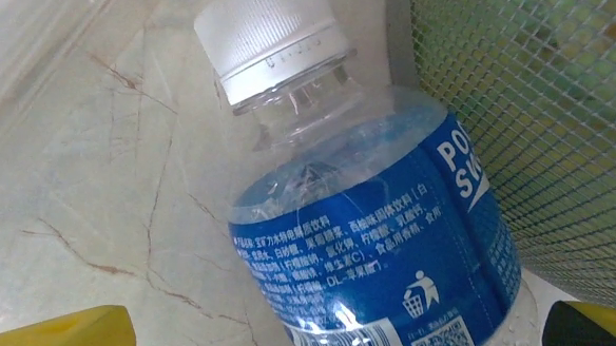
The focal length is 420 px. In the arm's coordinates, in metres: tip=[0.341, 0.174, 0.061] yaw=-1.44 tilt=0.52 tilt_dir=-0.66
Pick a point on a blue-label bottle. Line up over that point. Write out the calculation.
Blue-label bottle: at (370, 264)
Going straight down, the gripper lands at: (339, 326)
Gap right in the image ≈ 0.000 m
Gap up in the image ≈ 0.019 m
Image right, in the arm's axes = (cos(yaw), sin(yaw)) = (cos(-1.44), sin(-1.44)) = (0.130, -0.991)
Image up, in the arm's axes = (-sin(yaw), cos(yaw)) = (0.991, 0.130)
Move = gap right · image right + gap up · image up = 0.000 · (0.130, -0.991) + 0.019 · (0.991, 0.130) = (0.019, 0.002) m
Target = tip + move = (0.341, 0.174) + (0.019, 0.002) = (0.360, 0.176) m
Distance to move = √(0.019² + 0.002²) = 0.019 m
Lined up before moving (within 0.02 m)? 0.019 < 0.02, so yes
